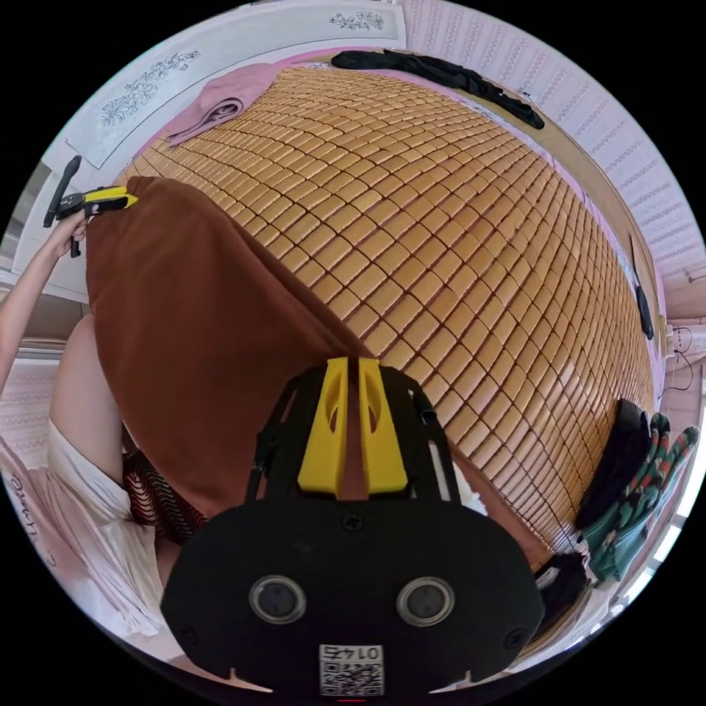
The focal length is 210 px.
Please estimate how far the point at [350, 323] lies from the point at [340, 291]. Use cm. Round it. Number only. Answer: 3
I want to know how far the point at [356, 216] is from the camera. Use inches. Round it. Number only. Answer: 8
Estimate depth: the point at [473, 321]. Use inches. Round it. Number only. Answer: 8
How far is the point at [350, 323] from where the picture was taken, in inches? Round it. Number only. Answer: 8
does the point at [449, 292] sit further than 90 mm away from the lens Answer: Yes
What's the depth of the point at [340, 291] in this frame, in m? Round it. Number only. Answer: 0.20
